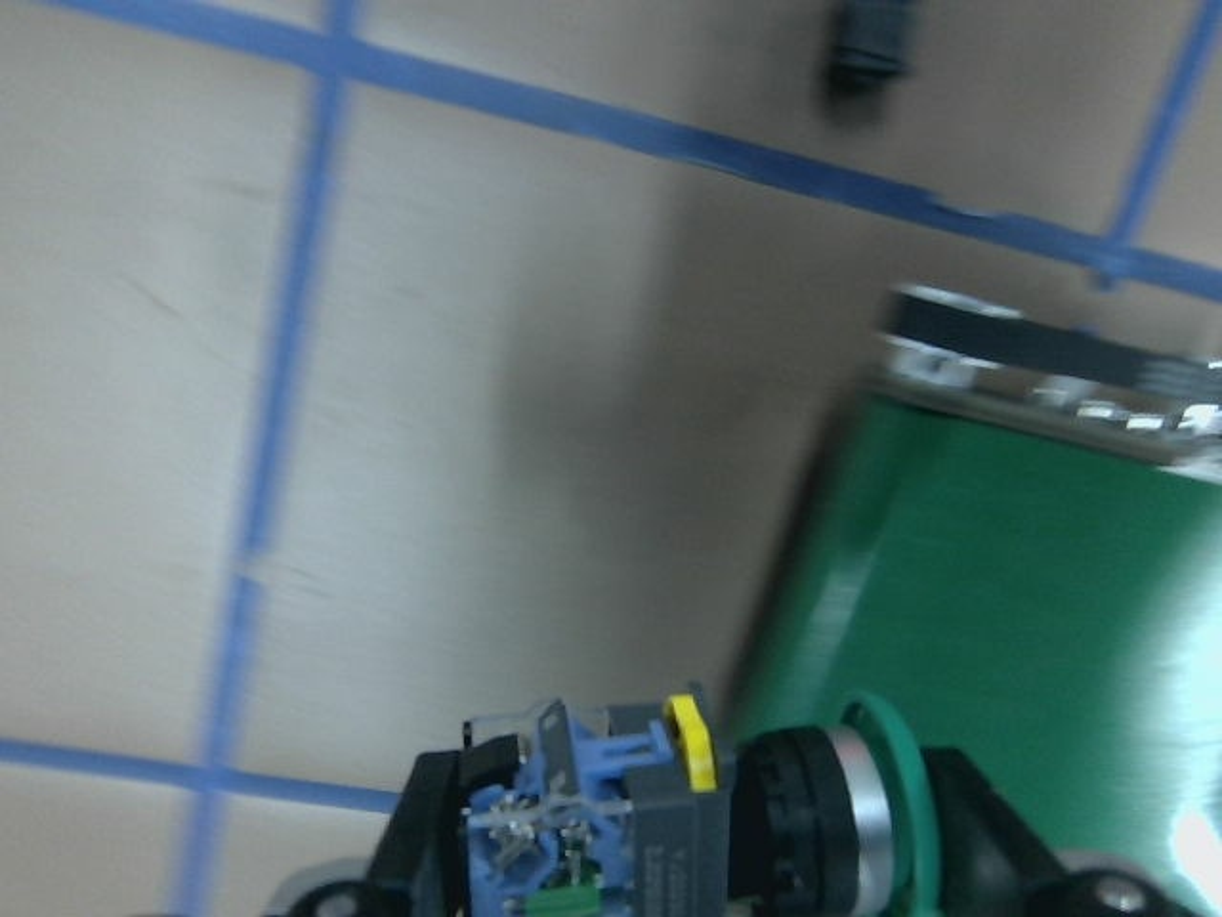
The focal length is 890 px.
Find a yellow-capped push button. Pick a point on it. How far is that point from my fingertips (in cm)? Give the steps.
Where the fingertips would meet: at (684, 779), depth ≈ 16.0 cm
Yellow-capped push button: at (684, 721), depth ≈ 14.8 cm
Ahead = object depth − fingertip depth = 14.8 − 16.0 = -1.2 cm
Right of the fingertips ≈ -0.1 cm
Down from the fingertips ≈ -1.4 cm
Total distance = √(ahead² + right² + down²) = √((-1.2)² + (-0.1)² + (-1.4)²) = 1.8 cm
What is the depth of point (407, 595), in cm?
29.4
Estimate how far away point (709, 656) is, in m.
0.304
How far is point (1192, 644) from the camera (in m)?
0.245
